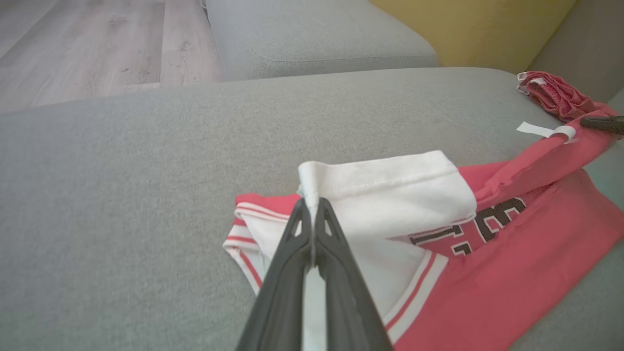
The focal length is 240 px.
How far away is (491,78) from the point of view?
484mm

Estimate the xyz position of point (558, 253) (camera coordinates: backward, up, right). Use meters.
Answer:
(-0.212, -0.064, 0.232)

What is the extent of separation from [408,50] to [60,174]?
0.723 m

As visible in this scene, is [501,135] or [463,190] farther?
[501,135]

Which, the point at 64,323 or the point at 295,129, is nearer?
the point at 64,323

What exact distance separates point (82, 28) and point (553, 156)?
6.766ft

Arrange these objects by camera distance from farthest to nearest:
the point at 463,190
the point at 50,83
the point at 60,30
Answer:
the point at 60,30
the point at 50,83
the point at 463,190

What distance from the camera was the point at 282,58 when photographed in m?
0.512

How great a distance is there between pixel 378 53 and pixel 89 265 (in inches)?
25.72

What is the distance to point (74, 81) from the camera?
93.5cm

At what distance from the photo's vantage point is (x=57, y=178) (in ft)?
0.685

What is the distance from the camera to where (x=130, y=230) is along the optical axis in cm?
18.4

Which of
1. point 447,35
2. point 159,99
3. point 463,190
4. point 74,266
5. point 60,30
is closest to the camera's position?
point 463,190

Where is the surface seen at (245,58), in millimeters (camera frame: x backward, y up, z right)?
(-548, 296, -154)

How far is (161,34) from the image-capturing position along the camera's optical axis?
1.293 m

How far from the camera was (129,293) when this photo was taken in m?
0.158

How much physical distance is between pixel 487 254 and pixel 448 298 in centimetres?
6.0

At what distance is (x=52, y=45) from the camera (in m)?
1.115

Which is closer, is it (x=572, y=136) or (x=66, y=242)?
(x=66, y=242)

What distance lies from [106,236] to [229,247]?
97mm

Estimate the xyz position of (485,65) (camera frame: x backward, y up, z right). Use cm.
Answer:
(-65.3, 34.2, 49.1)

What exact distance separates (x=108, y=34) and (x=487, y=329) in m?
1.894

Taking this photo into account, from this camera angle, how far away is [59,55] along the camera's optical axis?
1.058 m
